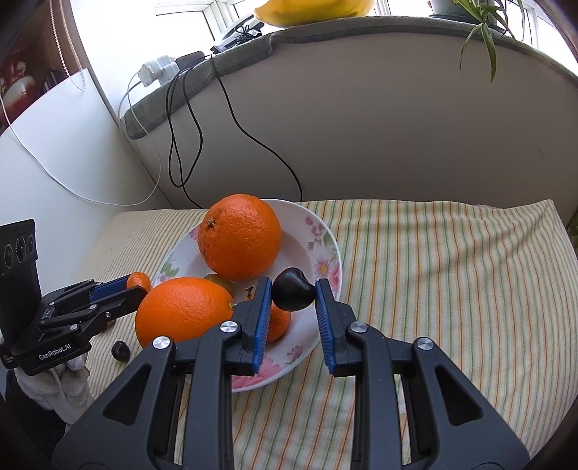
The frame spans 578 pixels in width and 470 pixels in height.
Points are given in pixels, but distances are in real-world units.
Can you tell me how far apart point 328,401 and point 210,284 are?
0.112 m

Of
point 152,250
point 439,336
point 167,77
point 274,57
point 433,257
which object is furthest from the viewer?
point 167,77

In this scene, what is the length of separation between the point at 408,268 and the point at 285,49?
30.3 cm

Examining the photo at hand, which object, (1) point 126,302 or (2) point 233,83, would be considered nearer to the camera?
(1) point 126,302

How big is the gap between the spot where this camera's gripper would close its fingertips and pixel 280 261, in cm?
6.7

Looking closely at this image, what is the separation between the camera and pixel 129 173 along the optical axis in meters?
0.463

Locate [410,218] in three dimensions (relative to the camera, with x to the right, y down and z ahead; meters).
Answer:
(0.112, -0.010, 0.187)

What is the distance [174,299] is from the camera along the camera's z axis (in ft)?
0.373

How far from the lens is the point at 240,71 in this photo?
26.8 cm

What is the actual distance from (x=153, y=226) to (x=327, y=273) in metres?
0.306

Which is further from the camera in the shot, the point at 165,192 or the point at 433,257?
the point at 165,192

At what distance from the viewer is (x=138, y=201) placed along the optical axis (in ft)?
1.639

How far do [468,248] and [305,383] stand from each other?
169 mm

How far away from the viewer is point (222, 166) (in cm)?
42.4

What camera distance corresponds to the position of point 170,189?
53.4 cm

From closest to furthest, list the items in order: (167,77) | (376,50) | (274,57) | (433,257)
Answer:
(433,257), (376,50), (274,57), (167,77)

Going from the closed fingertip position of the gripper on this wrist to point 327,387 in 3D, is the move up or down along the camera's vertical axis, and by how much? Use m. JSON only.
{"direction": "down", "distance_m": 0.071}

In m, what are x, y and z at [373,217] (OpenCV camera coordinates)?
(0.079, -0.012, 0.204)

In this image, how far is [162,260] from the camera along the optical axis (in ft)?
0.854

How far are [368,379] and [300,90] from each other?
33.2 cm

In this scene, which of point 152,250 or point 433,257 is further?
point 152,250

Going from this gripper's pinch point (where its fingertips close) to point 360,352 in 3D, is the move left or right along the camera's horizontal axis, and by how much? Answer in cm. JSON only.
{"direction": "right", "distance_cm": 2.3}

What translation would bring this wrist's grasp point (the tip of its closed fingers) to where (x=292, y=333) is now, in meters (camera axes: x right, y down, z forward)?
(0.000, 0.033, 0.007)

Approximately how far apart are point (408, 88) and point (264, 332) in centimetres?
32.3

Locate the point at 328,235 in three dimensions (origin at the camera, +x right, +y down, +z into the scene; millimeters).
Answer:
(29, 5, 169)

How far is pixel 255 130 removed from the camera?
1.134 ft

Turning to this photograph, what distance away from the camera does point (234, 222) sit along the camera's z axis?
160 mm
